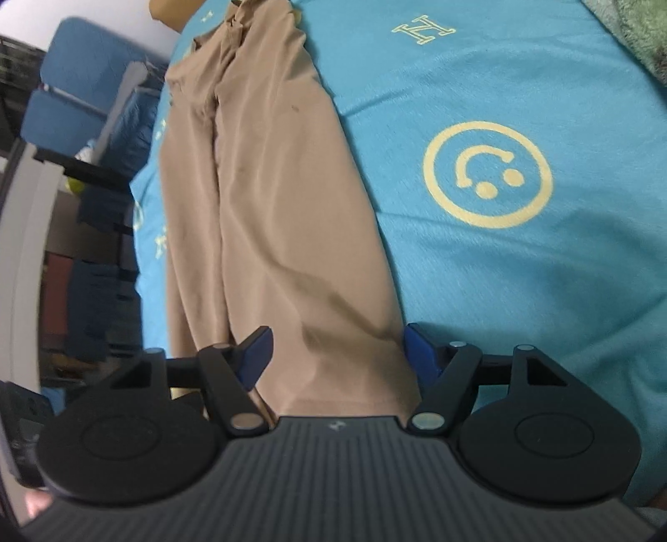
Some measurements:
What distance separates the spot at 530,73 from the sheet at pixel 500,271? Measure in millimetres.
Straight line: 135 mm.
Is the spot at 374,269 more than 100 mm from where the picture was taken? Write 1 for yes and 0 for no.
1
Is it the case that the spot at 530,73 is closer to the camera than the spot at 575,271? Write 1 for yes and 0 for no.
0
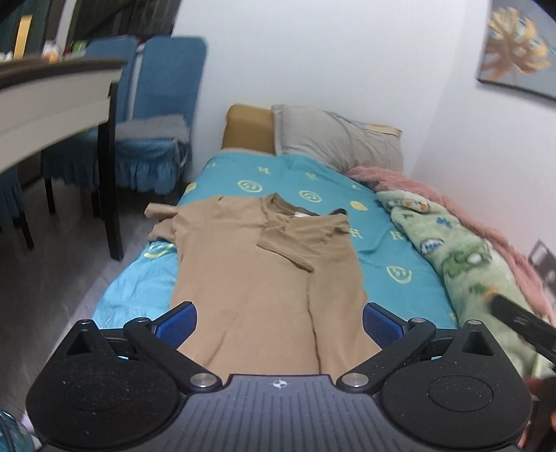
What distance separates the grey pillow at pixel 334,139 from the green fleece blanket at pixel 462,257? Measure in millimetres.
Straight line: 770 mm.
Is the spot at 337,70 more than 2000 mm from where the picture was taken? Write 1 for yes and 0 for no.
0
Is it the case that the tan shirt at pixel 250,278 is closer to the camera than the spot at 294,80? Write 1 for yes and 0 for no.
1
